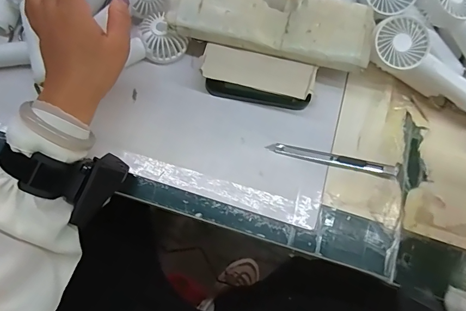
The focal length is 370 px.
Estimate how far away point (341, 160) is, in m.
0.386
